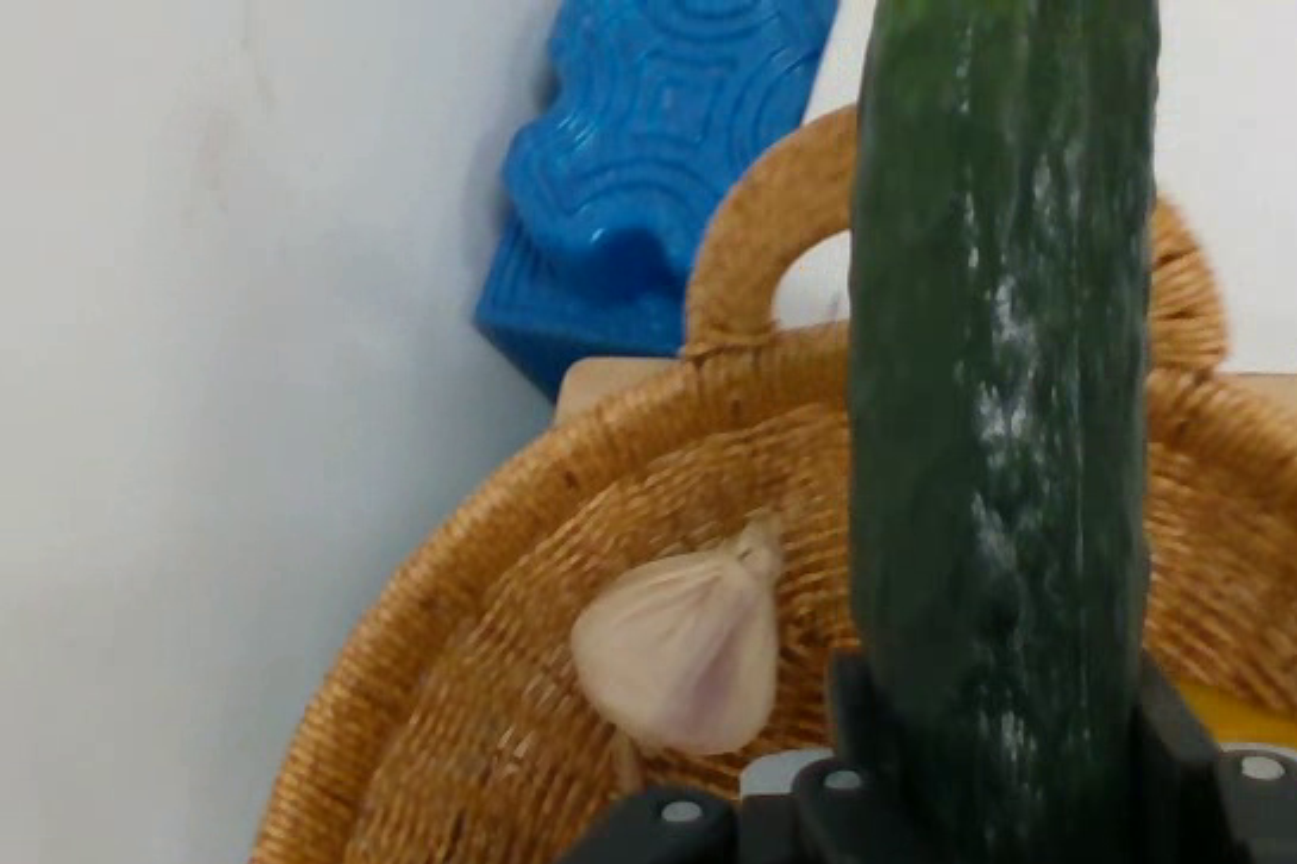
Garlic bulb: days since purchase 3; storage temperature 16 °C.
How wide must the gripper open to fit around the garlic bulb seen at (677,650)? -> Approx. 1.9 inches.
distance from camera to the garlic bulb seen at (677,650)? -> Approx. 12.6 inches.
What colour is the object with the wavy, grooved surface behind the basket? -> It is blue.
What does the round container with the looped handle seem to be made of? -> It seems to be made of woven natural fibre, such as wicker or straw.
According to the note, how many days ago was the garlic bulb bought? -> 3 days ago
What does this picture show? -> A gripper holds a long green vegetable, which looks like a cucumber, over a basket containing a garlic bulb, with a blue object behind it.
